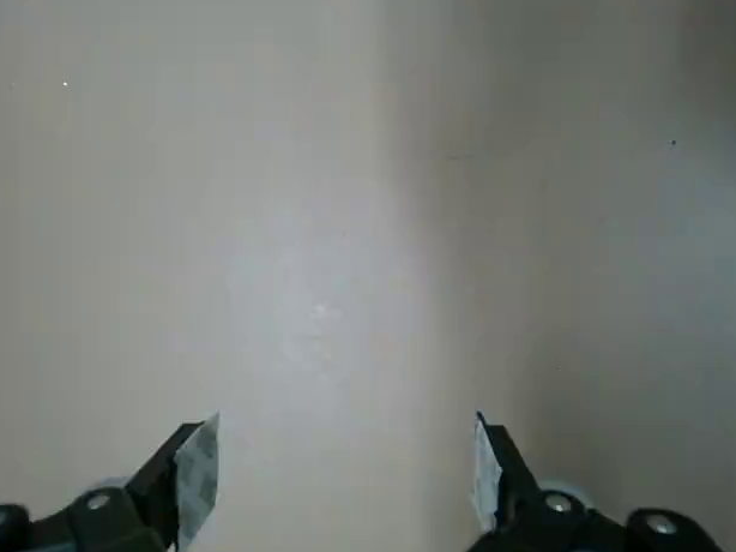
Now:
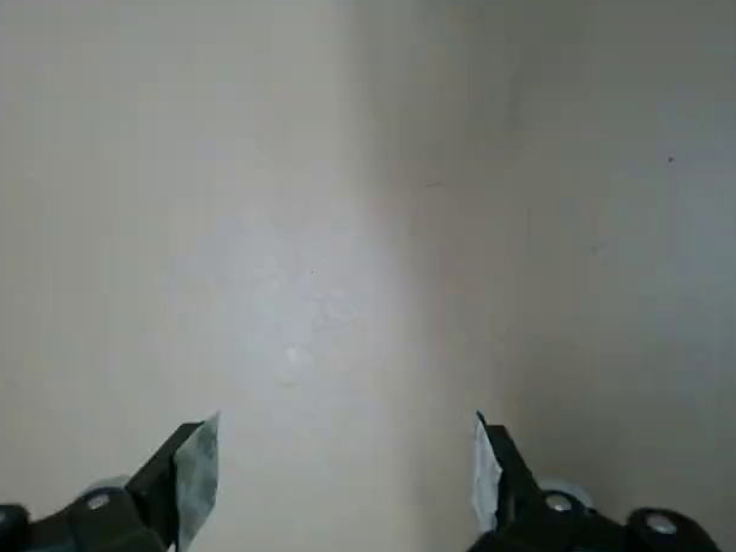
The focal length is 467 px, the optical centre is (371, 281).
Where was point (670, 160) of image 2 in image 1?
[673, 142]
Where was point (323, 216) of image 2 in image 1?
[355, 182]
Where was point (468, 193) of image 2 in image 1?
[488, 166]
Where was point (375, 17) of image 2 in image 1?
[412, 3]
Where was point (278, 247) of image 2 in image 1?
[314, 209]
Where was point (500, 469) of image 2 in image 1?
on the gripper
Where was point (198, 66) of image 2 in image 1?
[251, 42]
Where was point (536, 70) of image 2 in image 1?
[554, 56]
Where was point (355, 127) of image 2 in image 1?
[389, 102]
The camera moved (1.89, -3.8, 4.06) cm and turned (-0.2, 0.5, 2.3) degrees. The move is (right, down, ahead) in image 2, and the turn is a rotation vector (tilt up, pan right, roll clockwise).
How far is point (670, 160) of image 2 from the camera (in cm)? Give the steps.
Match in image 1: (673, 142)
Lens distortion: small
With the camera's turn undone = (673, 142) rotated by (0.2, -0.5, -2.3) degrees = (662, 129)
Parallax in y = 129 - 160 = -31 px
Pixels from centre = 129 - 281 = -152 px
Depth = (focal length * move down - pixels from centre * move ahead) / parallax = (467 * (-3.8) - (-152) * 4.06) / (-31) = (-1774.6 - (-617.12)) / (-31) = -1157.48 / (-31) = 37.3 cm
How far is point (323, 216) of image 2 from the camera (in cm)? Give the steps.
Match in image 1: (355, 182)
Lens distortion: small
With the camera's turn undone = (355, 182) rotated by (0.2, -0.5, -2.3) degrees = (347, 181)
Parallax in y = 181 - 216 = -35 px
Pixels from centre = 181 - 281 = -100 px
Depth = (focal length * move down - pixels from centre * move ahead) / parallax = (467 * (-3.8) - (-100) * 4.06) / (-35) = (-1774.6 - (-406)) / (-35) = -1368.6 / (-35) = 39.1 cm
